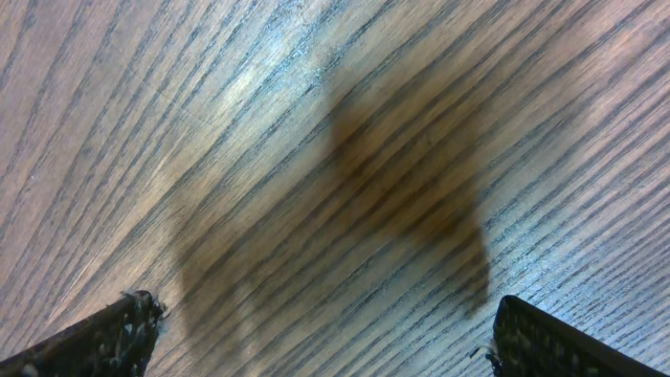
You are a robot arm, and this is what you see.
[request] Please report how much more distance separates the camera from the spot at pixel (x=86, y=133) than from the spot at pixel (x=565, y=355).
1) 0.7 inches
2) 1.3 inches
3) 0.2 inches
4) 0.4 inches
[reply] 2) 1.3 inches
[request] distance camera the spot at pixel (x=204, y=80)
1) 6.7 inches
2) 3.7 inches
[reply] 2) 3.7 inches
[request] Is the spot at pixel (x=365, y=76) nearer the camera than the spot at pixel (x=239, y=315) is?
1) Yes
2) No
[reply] 1) Yes
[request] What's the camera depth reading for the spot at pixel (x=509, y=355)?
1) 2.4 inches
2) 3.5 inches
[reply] 2) 3.5 inches
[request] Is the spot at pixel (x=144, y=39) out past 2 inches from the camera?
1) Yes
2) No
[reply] 1) Yes
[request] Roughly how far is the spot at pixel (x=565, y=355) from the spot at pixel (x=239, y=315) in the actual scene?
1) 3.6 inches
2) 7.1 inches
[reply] 1) 3.6 inches
